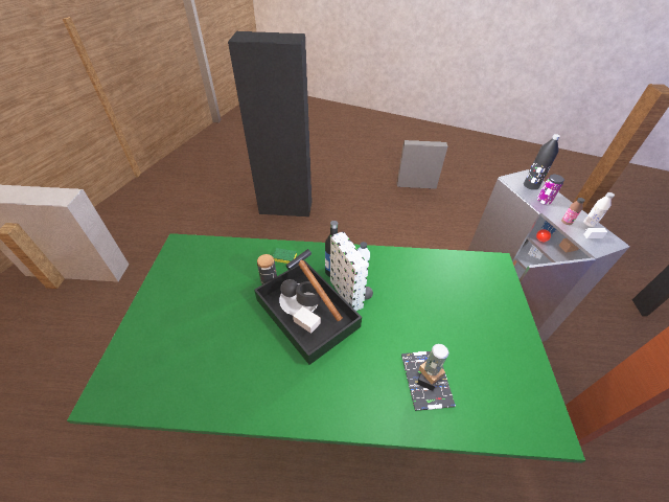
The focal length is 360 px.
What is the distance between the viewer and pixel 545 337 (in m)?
2.31

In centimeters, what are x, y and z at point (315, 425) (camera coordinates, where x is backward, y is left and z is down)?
(-119.3, 6.5, 58.2)

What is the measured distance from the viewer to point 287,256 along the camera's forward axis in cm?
167.7

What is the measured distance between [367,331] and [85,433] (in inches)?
67.24

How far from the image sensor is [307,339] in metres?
1.41

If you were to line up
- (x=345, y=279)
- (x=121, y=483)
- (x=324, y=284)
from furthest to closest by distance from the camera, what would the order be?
(x=121, y=483) > (x=324, y=284) > (x=345, y=279)

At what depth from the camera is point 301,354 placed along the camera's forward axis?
1.35 meters

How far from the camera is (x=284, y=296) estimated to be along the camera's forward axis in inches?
59.51

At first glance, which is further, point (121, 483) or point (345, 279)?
point (121, 483)

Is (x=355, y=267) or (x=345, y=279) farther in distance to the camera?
(x=345, y=279)

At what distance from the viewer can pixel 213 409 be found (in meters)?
1.22

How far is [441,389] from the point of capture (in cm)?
127.3

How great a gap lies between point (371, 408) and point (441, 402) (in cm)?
24.6

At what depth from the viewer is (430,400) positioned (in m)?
1.25

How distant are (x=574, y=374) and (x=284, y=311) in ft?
6.33

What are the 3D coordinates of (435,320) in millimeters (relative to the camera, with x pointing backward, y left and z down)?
(-1480, -418, 288)

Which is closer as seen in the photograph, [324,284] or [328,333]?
[328,333]

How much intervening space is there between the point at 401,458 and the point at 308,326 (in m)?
1.07

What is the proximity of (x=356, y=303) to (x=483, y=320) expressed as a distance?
1.745 feet

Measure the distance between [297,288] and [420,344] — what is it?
0.54 meters

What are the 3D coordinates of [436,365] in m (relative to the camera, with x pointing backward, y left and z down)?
(-1.172, -0.335, 0.376)

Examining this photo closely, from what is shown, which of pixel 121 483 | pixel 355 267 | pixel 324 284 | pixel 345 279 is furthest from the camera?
pixel 121 483

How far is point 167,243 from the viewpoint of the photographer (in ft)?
5.78
